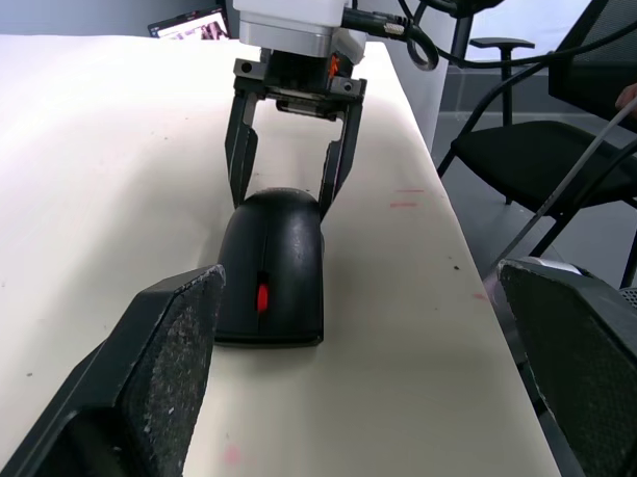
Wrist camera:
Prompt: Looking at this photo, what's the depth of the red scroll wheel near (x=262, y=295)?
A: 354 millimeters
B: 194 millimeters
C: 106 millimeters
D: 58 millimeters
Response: B: 194 millimeters

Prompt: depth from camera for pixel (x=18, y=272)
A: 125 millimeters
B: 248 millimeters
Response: B: 248 millimeters

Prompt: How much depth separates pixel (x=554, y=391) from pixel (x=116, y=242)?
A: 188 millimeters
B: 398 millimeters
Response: A: 188 millimeters

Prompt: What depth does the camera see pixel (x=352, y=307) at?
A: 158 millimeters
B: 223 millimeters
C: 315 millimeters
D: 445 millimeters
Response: B: 223 millimeters

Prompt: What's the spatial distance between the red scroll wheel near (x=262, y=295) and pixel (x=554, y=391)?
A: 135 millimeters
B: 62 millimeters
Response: A: 135 millimeters

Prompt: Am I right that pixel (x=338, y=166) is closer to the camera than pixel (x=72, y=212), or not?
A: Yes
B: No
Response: A: Yes

